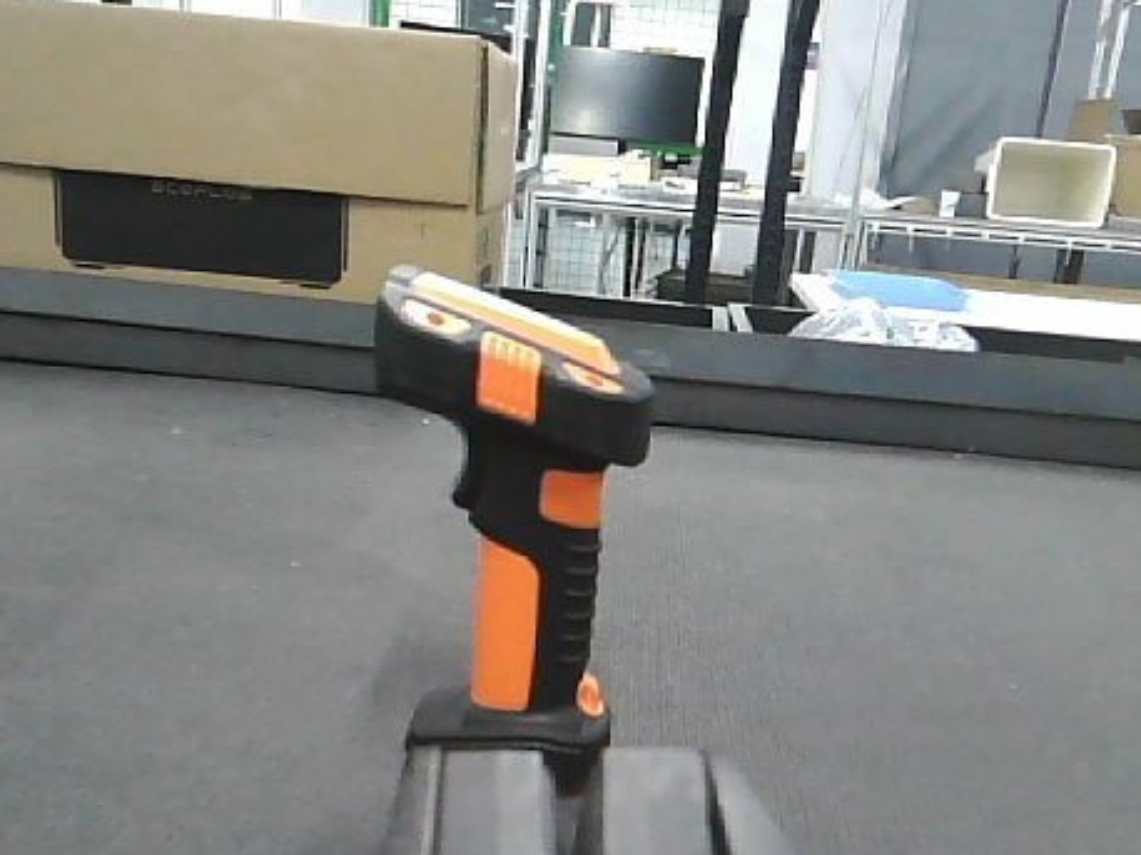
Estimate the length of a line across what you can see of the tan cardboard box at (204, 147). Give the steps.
Actual size ≈ 21.1 cm
Opposite edges: (192, 280), (216, 17)
Size in pixels = √((216 − 192)² + (280 − 17)²) = 264 px
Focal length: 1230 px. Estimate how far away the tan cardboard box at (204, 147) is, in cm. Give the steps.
Distance from the camera = focal length × actual size ÷ size in pixels = 1230 × 21.1 ÷ 264 = 98.3 cm
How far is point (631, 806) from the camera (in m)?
0.106
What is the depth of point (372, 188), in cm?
102.0
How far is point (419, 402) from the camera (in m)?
0.408
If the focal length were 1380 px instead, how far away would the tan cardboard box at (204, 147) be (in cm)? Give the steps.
Distance from the camera = focal length × actual size ÷ size in pixels = 1380 × 21.1 ÷ 264 = 110.3 cm
